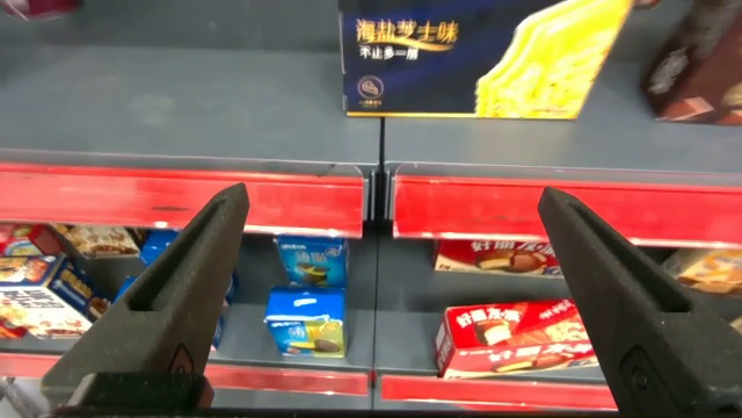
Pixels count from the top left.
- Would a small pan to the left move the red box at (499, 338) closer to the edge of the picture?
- yes
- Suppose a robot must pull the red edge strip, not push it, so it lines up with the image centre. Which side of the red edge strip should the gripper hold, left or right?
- right
